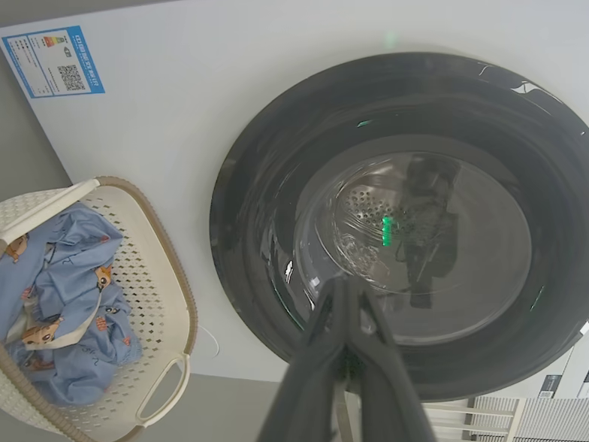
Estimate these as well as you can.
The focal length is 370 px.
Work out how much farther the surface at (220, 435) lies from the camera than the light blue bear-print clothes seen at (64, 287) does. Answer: 18.7 inches
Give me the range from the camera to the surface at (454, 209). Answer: 16.9 inches
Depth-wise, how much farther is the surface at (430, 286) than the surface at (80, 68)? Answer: 3.4 inches
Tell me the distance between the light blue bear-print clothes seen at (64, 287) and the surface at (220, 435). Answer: 25.7 inches
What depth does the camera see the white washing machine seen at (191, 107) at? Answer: 15.8 inches
